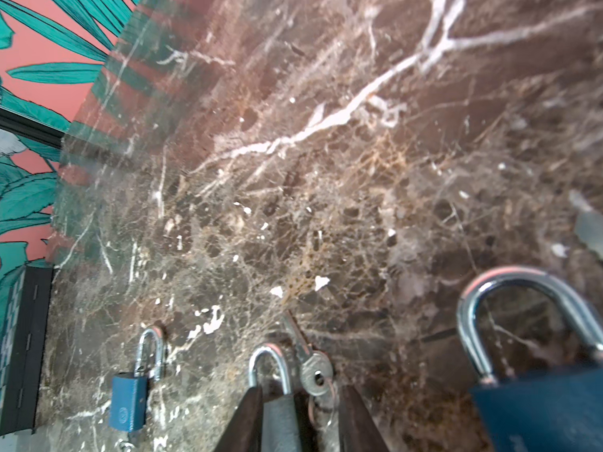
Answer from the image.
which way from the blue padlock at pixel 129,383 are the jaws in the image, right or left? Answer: Right
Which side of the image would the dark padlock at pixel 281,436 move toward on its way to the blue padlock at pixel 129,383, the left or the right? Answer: Left
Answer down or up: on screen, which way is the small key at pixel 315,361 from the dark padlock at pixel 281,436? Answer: Up
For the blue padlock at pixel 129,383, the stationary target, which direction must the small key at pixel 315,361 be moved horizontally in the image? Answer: Left
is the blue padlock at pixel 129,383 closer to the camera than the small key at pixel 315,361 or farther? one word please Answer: Farther
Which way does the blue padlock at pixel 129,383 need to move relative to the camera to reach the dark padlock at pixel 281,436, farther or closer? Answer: Closer
